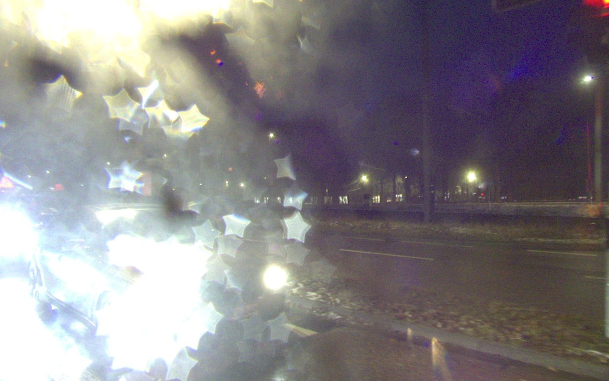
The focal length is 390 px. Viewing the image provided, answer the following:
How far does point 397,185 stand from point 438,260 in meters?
44.2

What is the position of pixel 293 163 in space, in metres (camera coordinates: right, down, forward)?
(-1.84, -4.13, 63.58)

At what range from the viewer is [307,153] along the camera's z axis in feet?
217

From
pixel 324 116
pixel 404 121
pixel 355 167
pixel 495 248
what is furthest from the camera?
pixel 324 116

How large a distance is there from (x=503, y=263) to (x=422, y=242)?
4.18 m

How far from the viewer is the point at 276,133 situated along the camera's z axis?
6791 centimetres

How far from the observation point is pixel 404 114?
54.2m

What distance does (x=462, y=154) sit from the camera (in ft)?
164

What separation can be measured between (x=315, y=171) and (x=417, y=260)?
60.0m

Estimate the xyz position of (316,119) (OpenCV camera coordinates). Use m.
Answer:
(2.08, -11.33, 65.08)

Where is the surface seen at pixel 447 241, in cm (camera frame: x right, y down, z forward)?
(463, 161, 1259)

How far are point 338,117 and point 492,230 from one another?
5421 cm

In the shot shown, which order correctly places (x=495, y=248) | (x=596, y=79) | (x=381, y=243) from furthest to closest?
(x=381, y=243), (x=495, y=248), (x=596, y=79)

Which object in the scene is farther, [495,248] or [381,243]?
[381,243]

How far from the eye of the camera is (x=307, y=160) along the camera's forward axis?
62709 millimetres

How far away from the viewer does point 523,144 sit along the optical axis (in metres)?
42.1

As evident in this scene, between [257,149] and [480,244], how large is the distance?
70.1 metres

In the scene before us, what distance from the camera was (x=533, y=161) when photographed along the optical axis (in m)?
48.1

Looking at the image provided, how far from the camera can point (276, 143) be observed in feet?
222

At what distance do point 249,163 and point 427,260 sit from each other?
7051 centimetres

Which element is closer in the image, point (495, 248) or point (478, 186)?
point (495, 248)

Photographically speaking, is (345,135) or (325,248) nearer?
(325,248)

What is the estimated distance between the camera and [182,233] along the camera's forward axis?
5.30 metres
